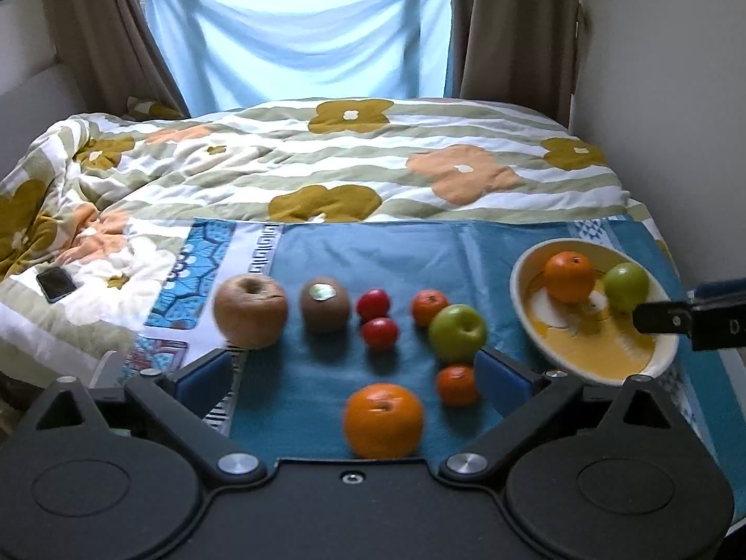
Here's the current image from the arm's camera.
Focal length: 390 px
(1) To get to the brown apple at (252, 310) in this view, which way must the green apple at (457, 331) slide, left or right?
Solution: Left.
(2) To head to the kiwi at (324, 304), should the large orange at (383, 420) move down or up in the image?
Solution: Up.
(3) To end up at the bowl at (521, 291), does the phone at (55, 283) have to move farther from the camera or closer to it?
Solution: Closer.
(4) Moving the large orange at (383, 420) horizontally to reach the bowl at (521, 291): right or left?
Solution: Right.
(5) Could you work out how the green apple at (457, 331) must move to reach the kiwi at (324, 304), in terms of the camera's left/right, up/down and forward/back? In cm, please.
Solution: Left by 11.2 centimetres, up by 1.9 centimetres and forward by 4.3 centimetres.
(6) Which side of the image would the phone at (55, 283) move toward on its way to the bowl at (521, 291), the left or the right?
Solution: Right.
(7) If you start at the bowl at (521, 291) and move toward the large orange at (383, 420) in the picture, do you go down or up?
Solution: Down.
